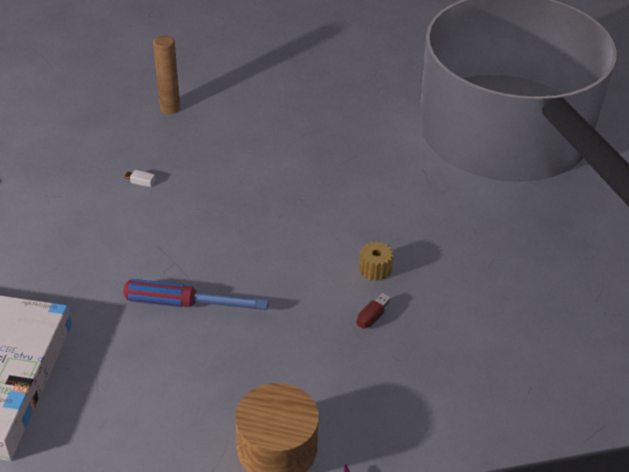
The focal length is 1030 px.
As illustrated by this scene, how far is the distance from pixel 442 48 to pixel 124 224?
1.160 feet

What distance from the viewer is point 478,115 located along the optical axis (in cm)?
90.2

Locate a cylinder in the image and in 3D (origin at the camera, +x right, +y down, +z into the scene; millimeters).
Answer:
(276, 429), at (-26, 131, 695)

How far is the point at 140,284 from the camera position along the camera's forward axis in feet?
2.679

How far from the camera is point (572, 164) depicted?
3.126 feet

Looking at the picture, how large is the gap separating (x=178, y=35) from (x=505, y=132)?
1.293 ft

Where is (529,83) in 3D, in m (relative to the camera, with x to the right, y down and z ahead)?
(0.217, -0.154, 1.045)

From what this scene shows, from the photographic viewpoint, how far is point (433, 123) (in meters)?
0.953

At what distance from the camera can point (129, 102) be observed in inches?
40.05

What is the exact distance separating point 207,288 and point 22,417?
18.5 cm

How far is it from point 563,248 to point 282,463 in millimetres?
332

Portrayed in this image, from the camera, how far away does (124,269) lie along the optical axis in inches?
33.55

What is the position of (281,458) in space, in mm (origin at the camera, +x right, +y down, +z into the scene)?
(-22, 149, 689)

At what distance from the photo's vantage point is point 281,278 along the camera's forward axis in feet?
2.783

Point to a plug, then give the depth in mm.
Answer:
(373,312), 809 mm

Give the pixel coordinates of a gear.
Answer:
(375, 261)

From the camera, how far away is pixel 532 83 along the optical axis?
3.430 feet
